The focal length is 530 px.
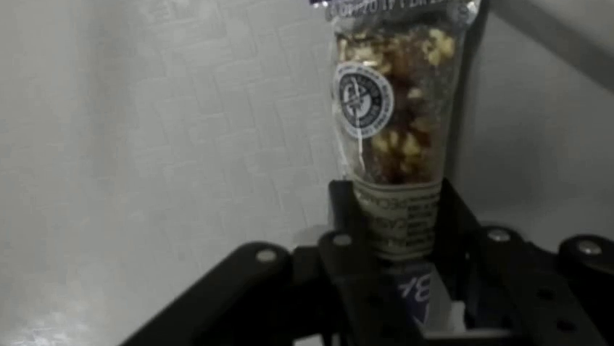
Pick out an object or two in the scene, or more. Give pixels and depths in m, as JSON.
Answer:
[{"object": "wrapped nut bar", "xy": [399, 98], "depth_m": 0.134}]

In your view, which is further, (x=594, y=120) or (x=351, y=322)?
(x=594, y=120)

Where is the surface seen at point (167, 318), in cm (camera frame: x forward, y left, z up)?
(9.9, 2.6, -2.7)

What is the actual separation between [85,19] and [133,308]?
12.6 cm

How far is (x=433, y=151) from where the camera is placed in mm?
142

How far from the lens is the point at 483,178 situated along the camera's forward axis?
17.7cm

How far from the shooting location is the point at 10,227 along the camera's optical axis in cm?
22.1

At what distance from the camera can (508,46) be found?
156 mm

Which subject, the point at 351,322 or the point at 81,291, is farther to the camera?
the point at 81,291

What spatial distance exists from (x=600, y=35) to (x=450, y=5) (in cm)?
4.3

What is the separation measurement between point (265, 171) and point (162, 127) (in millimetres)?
40

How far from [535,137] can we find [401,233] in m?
0.06

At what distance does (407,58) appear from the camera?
0.13 metres

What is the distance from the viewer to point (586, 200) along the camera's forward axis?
17.4cm

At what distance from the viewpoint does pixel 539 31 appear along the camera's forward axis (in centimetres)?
15.2

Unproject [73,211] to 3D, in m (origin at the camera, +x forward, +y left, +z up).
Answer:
(0.211, 0.094, -0.015)

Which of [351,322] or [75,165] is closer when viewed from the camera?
[351,322]

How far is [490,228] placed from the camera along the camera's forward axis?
12.8 cm
